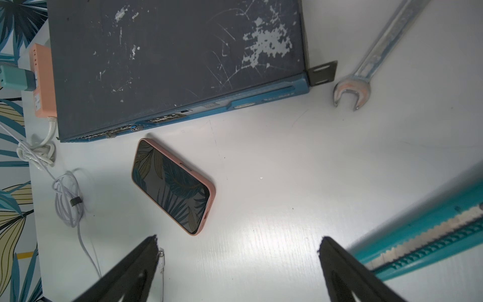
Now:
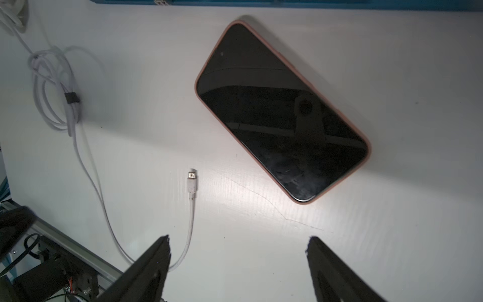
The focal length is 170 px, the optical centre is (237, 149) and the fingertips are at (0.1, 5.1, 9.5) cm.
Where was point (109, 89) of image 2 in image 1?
[97, 189]
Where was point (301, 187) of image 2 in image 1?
[191, 223]
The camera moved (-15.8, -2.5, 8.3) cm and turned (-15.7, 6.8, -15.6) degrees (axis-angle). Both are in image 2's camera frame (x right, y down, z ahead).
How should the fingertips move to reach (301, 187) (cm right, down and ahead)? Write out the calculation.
In image 1: (191, 223)
Lens distortion: small
Without the rotation = (191, 223) rotated by (15.7, -6.8, 15.6) degrees = (161, 158)
Shift in x = 161 − 301 = -140 px
Pixels from centre = 161 − 237 = -76 px
Depth = (focal length × move right − pixels from centre × move ahead) / shift = (170 × (-15.8) − (-76) × 8.3) / (-140) = (-2686 − (-630.8)) / (-140) = -2055.2 / (-140) = 14.7 cm
Right of the camera ≈ 5.6 cm
Down from the camera ≈ 3.1 cm
Offset = (right, down, depth) − fingertips = (5.6, 3.1, 14.7) − (0.1, 5.1, 9.5) = (5.5, -2.0, 5.2) cm
If I closed now, would that point be between the fingertips? no
